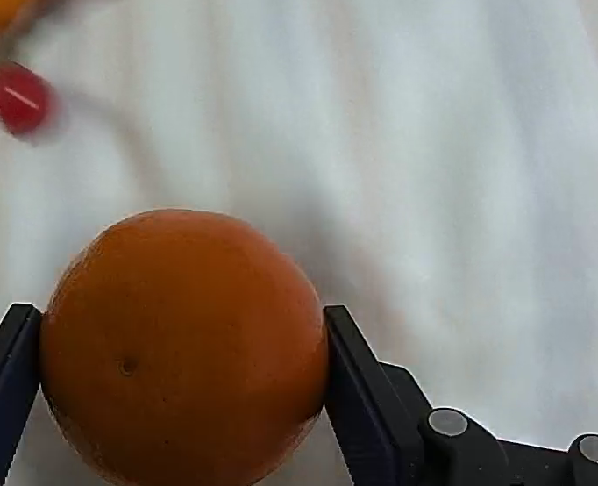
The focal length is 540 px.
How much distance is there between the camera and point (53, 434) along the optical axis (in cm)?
17.7

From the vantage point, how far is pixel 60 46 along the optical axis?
196 millimetres

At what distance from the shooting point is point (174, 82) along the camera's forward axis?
0.182 metres

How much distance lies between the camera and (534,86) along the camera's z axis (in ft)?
0.529

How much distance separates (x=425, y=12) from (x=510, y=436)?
0.143 meters

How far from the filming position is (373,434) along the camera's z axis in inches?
3.34

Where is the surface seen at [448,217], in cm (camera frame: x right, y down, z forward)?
(4.8, -0.7, 16.7)

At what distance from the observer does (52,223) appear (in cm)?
18.4

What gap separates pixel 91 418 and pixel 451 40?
154 mm

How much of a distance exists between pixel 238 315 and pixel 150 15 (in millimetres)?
145

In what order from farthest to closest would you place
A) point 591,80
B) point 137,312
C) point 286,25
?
point 286,25, point 591,80, point 137,312

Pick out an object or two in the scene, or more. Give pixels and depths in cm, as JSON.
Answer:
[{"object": "orange", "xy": [184, 352], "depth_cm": 8.8}]

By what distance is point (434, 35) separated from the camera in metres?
0.170

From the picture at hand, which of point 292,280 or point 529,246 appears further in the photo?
point 529,246

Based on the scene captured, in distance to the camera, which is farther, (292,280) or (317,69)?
(317,69)

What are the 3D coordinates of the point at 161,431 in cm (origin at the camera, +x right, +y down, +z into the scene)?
(-2.2, 3.3, 8.8)

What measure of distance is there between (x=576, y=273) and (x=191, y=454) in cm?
13.1

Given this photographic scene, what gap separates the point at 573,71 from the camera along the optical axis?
157 mm
